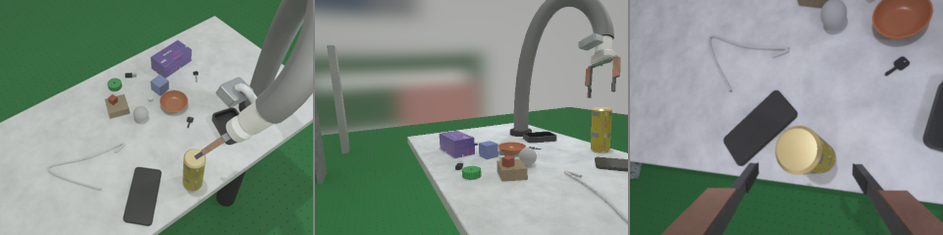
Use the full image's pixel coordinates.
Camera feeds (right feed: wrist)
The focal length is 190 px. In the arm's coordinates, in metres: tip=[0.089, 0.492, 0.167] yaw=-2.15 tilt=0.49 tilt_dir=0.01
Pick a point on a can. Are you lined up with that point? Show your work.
Can: pixel (803, 152)
Where the gripper would land: (832, 169)
Gap right in the picture ~ -0.012 m
Gap up in the picture ~ 0.016 m
Picture right, in the arm's axes = (cos(yaw), sin(yaw)) = (cos(-2.15), sin(-2.15)) = (-0.547, -0.837)
Picture up, in the arm's axes = (-sin(yaw), cos(yaw)) = (0.837, -0.547)
Move = gap right * picture right + gap up * picture up = -0.012 * (-0.547, -0.837) + 0.016 * (0.837, -0.547) = (0.020, 0.001) m
New position = tip + move = (0.089, 0.492) + (0.020, 0.001) = (0.109, 0.493) m
Distance to move = sqrt(0.020**2 + 0.001**2) = 0.02002 m
Lined up (within 0.02 m)? 0.02002 >= 0.02, so no
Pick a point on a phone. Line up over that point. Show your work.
Phone: pixel (759, 128)
Where the gripper would land: (832, 169)
Gap right in the picture ~ -0.137 m
Gap up in the picture ~ 0.078 m
Picture right, in the arm's axes = (cos(yaw), sin(yaw)) = (cos(-2.15), sin(-2.15)) = (-0.547, -0.837)
Picture up, in the arm's axes = (-sin(yaw), cos(yaw)) = (0.837, -0.547)
Move = gap right * picture right + gap up * picture up = -0.137 * (-0.547, -0.837) + 0.078 * (0.837, -0.547) = (0.140, 0.072) m
New position = tip + move = (0.089, 0.492) + (0.140, 0.072) = (0.229, 0.564) m
Distance to move = sqrt(0.140**2 + 0.072**2) = 0.157 m
Lined up to begin with (within 0.02 m)? 0.157 >= 0.02, so no
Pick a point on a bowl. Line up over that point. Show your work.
Bowl: pixel (902, 14)
Where the gripper would land: (832, 169)
Gap right in the picture ~ 0.129 m
Gap up in the picture ~ 0.265 m
Picture right, in the arm's axes = (cos(yaw), sin(yaw)) = (cos(-2.15), sin(-2.15)) = (-0.547, -0.837)
Picture up, in the arm's axes = (-sin(yaw), cos(yaw)) = (0.837, -0.547)
Move = gap right * picture right + gap up * picture up = 0.129 * (-0.547, -0.837) + 0.265 * (0.837, -0.547) = (0.151, -0.253) m
New position = tip + move = (0.089, 0.492) + (0.151, -0.253) = (0.240, 0.239) m
Distance to move = sqrt(0.151**2 + (-0.253)**2) = 0.295 m
Lined up to begin with (within 0.02 m)? 0.295 >= 0.02, so no
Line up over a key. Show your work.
Key: pixel (898, 65)
Where the gripper would land: (832, 169)
Gap right in the picture ~ 0.114 m
Gap up in the picture ~ 0.171 m
Picture right, in the arm's axes = (cos(yaw), sin(yaw)) = (cos(-2.15), sin(-2.15)) = (-0.547, -0.837)
Picture up, in the arm's axes = (-sin(yaw), cos(yaw)) = (0.837, -0.547)
Move = gap right * picture right + gap up * picture up = 0.114 * (-0.547, -0.837) + 0.171 * (0.837, -0.547) = (0.081, -0.189) m
New position = tip + move = (0.089, 0.492) + (0.081, -0.189) = (0.170, 0.303) m
Distance to move = sqrt(0.081**2 + (-0.189)**2) = 0.206 m
Lined up to begin with (within 0.02 m)? 0.206 >= 0.02, so no
